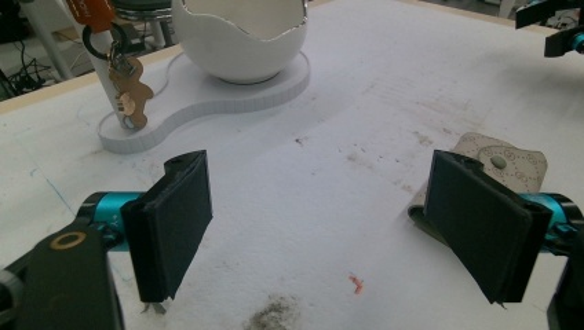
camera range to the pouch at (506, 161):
211 mm
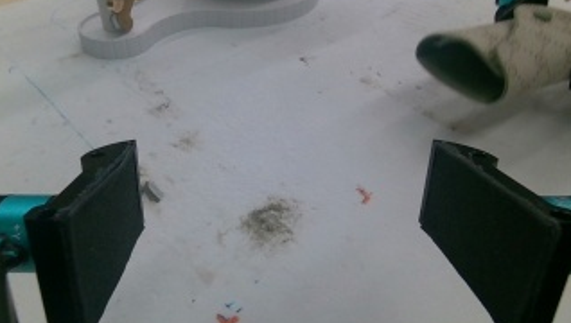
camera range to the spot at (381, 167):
234 mm
